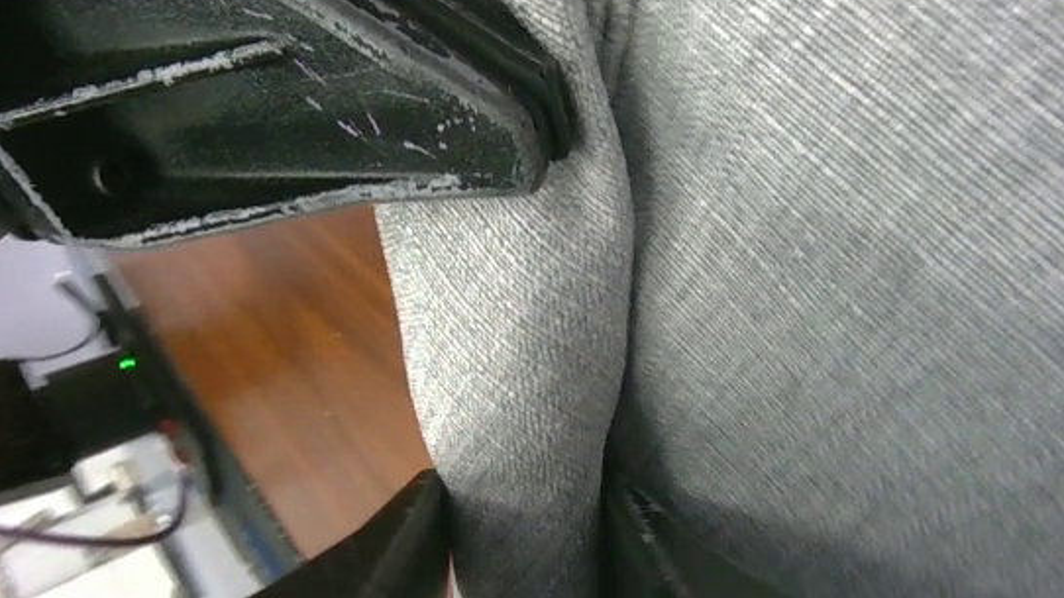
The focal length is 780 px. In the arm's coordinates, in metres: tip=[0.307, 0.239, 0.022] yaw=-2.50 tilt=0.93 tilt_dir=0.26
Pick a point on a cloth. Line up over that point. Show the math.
Cloth: pixel (823, 279)
Going straight down, the gripper lands at: (583, 453)
Gap right in the picture ≈ 0.044 m
Gap up in the picture ≈ 0.056 m
Picture right, in the arm's axes = (cos(yaw), sin(yaw)) = (cos(-2.50), sin(-2.50)) = (-0.801, -0.598)
Picture up, in the arm's axes = (-sin(yaw), cos(yaw)) = (0.598, -0.801)
Move = gap right * picture right + gap up * picture up = 0.044 * (-0.801, -0.598) + 0.056 * (0.598, -0.801) = (-0.002, -0.071) m
New position = tip + move = (0.307, 0.239) + (-0.002, -0.071) = (0.305, 0.168) m
Length of the move = sqrt((-0.002)^2 + (-0.071)^2) = 0.071 m
Lined up before the move (within 0.02 m)? 0.071 >= 0.02, so no
